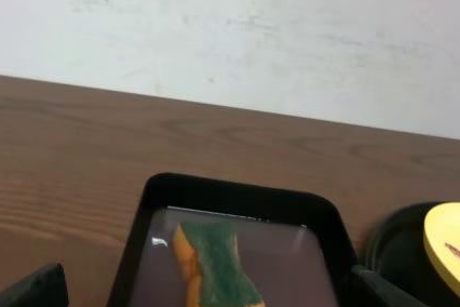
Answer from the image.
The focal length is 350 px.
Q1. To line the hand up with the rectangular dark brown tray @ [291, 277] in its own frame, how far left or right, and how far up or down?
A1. Right: 7.6 cm / down: 15.8 cm.

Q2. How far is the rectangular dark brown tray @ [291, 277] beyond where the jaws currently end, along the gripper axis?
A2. 16.1 cm.

